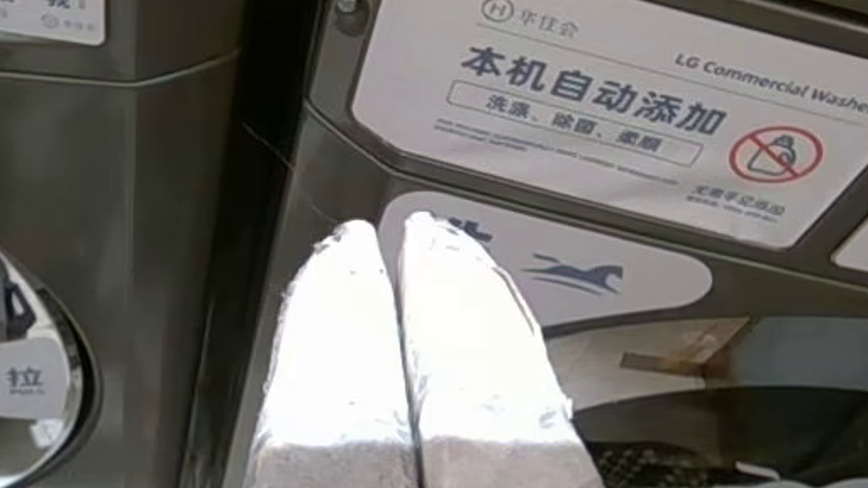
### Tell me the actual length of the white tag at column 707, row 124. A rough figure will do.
About 7 in.

